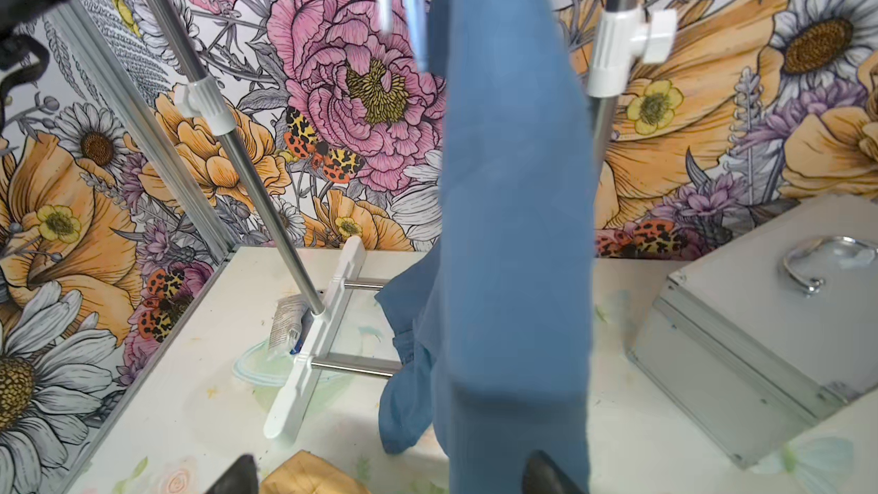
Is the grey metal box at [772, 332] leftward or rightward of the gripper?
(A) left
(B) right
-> (B)
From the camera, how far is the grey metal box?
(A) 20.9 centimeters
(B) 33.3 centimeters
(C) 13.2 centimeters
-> (B)
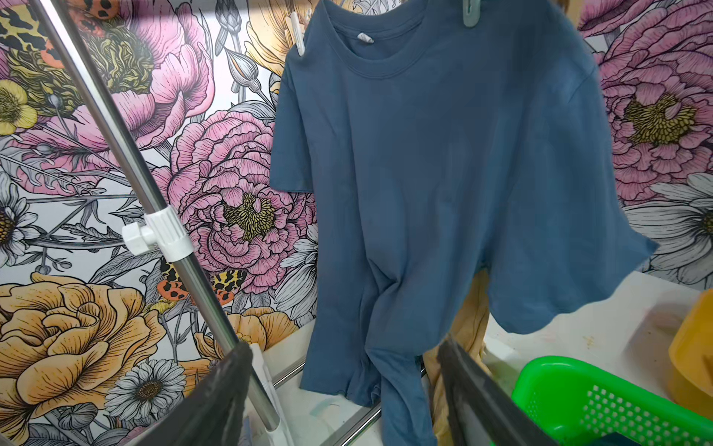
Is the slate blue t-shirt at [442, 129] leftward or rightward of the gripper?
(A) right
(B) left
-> (A)
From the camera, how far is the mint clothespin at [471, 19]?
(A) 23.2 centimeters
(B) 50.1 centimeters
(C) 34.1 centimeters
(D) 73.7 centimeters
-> (A)
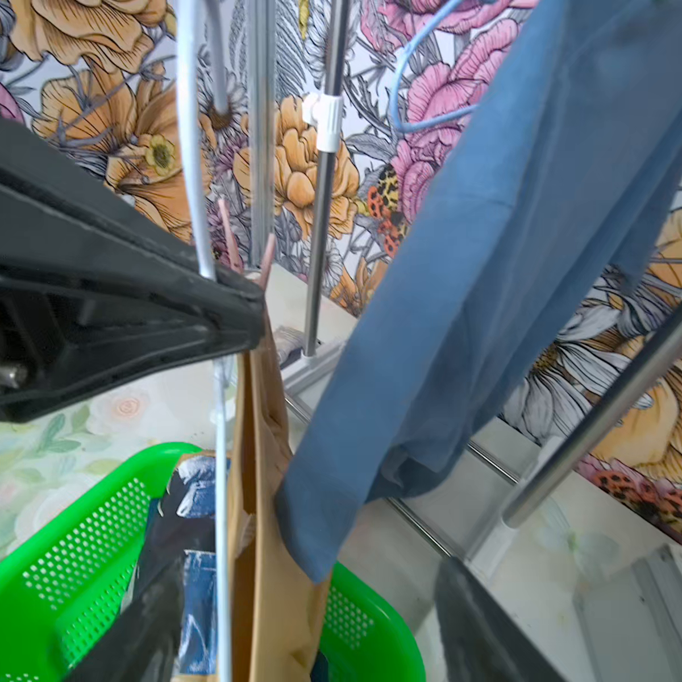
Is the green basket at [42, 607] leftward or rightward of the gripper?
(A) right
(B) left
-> (B)
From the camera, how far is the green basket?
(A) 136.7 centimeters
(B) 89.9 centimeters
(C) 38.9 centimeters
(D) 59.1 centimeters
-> (C)
